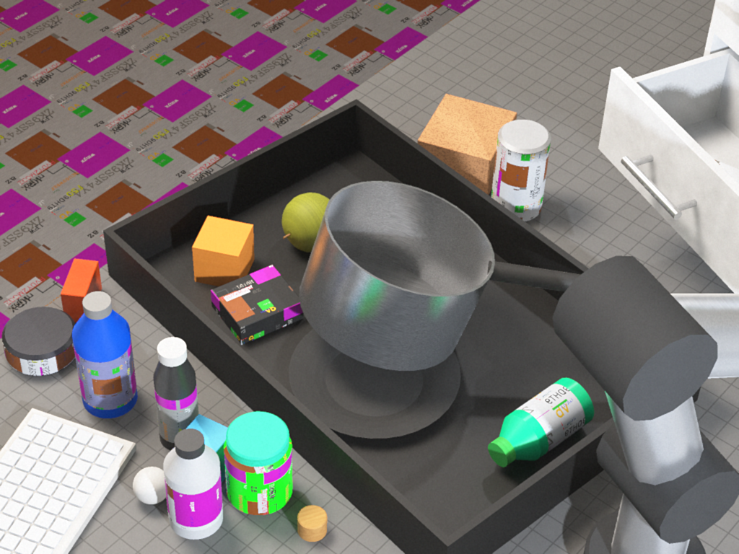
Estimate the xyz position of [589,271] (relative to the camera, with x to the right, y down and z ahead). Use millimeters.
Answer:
(184, -5, 1305)

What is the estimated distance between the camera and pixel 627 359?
1.255 metres

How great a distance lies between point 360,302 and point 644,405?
1.556ft

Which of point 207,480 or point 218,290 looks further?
point 218,290

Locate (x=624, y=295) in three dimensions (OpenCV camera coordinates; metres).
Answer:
(0.209, 0.015, 1.281)

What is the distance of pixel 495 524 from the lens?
159.4 cm

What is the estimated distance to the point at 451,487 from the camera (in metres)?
1.688

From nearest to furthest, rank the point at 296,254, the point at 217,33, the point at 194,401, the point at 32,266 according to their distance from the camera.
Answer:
the point at 194,401, the point at 296,254, the point at 32,266, the point at 217,33

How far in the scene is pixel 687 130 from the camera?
1.911 metres

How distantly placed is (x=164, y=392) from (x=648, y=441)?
0.538 metres

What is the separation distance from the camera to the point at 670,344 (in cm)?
124.4

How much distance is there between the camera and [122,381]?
1717 mm

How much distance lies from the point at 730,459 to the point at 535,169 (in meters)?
0.440

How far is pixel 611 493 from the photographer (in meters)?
1.691

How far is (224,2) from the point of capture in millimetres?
3377

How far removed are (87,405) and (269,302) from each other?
24.7cm

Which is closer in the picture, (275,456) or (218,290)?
(275,456)
